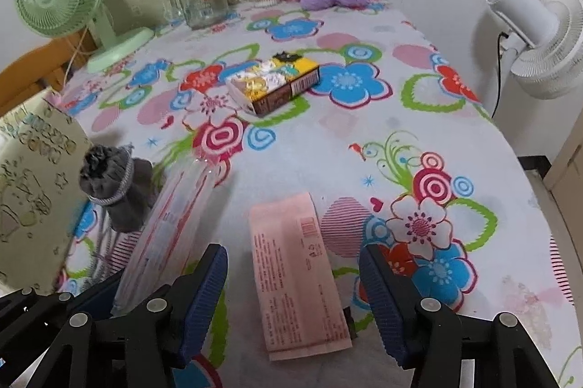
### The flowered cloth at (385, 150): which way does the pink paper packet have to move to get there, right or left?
right

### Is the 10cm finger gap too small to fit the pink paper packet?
no

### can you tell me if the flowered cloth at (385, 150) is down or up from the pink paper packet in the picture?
up

